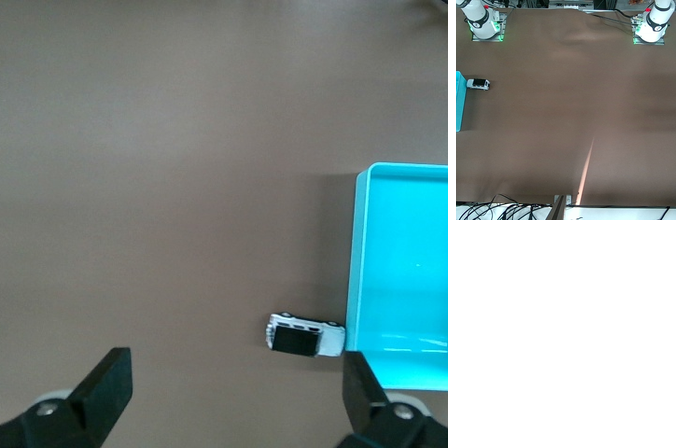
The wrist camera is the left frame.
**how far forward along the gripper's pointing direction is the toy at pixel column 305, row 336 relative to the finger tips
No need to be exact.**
approx. 39 centimeters

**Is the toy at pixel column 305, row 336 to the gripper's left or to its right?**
right

